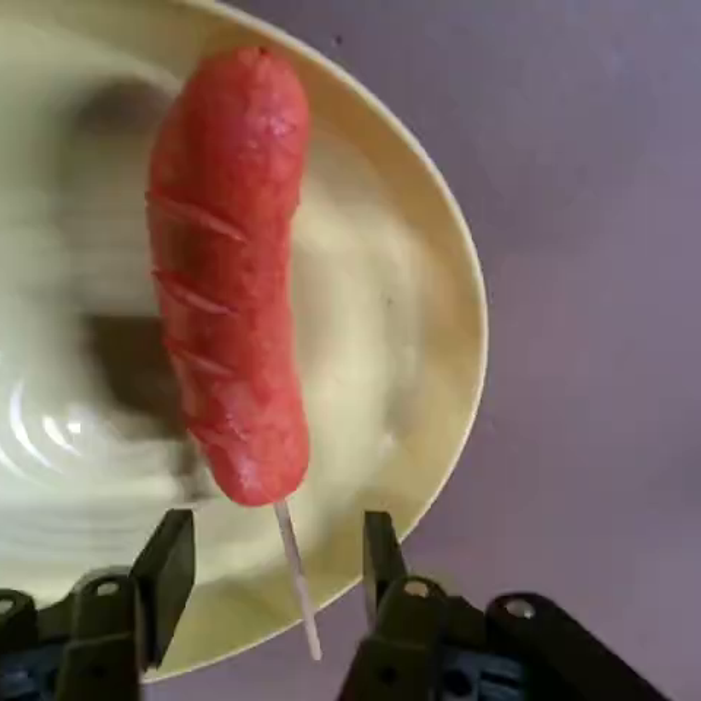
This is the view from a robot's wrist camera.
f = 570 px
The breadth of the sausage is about 2.5cm.
